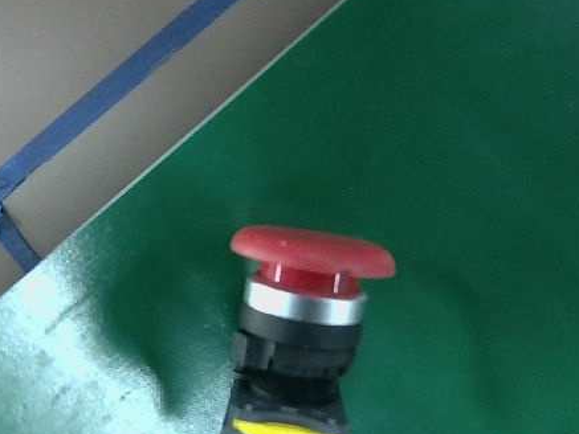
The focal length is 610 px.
**Question:** Which one is deeper in the image, pixel x=306, y=322 or pixel x=365, y=401? Answer in a sentence.
**Answer:** Pixel x=365, y=401, it's more distant.

**Question:** How far from the camera would you say pixel x=361, y=348 is in centimeters? Tell me briefly.
**Answer:** 16.1 centimetres.

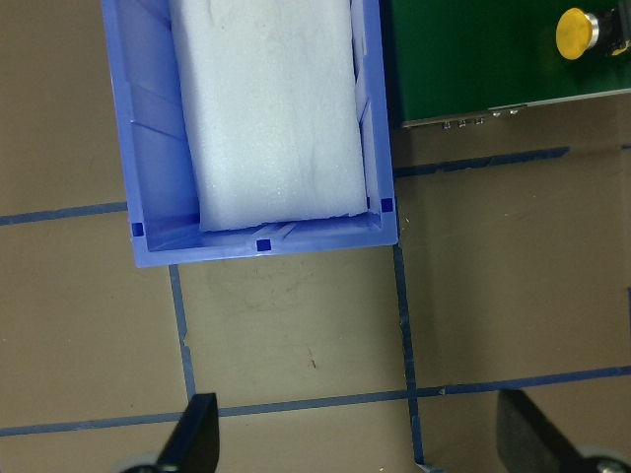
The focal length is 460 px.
**Question:** How far from the camera would you say pixel x=190, y=319 is in centimeters? Tell me briefly.
**Answer:** 49.5 centimetres.

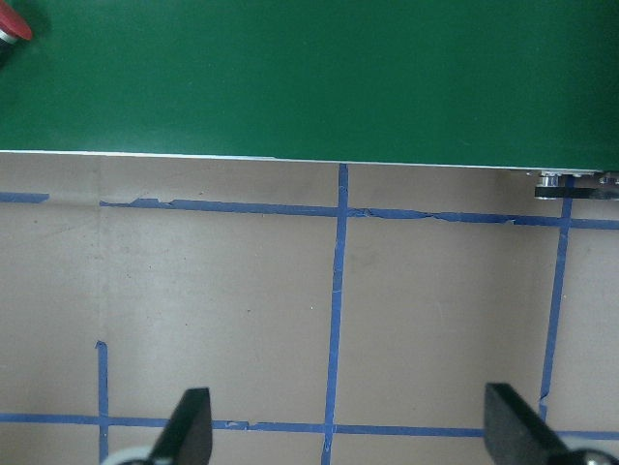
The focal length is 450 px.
**Question:** How far from the camera would you say pixel x=524, y=310 is in centimeters? Tell me briefly.
**Answer:** 47.9 centimetres.

